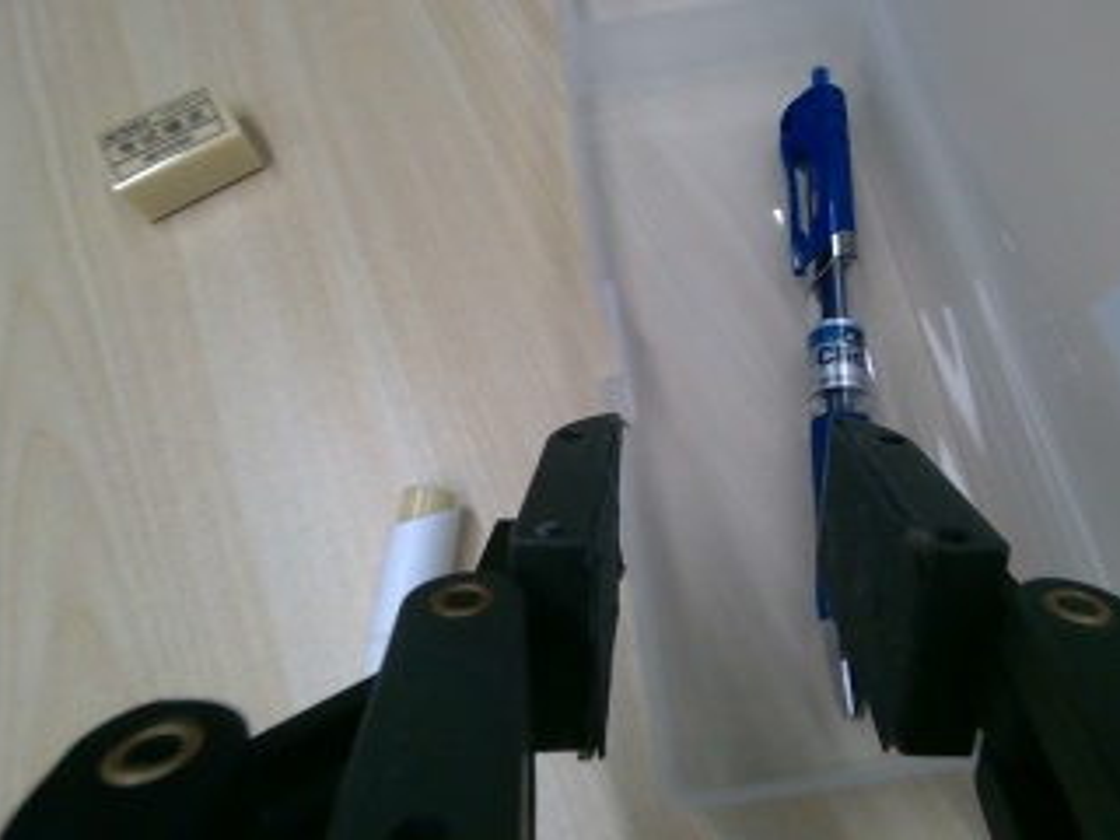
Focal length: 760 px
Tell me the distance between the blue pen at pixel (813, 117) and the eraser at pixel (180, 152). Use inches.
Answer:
6.0 inches
